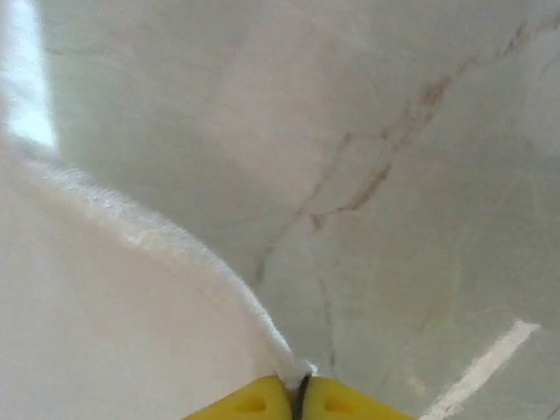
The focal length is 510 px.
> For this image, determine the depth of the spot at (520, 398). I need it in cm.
10.2 centimetres
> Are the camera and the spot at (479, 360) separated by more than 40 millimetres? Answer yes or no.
yes
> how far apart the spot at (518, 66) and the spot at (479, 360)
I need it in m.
0.058 metres
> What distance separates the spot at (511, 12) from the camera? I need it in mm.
82 millimetres
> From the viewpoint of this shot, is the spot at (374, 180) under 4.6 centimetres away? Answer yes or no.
no
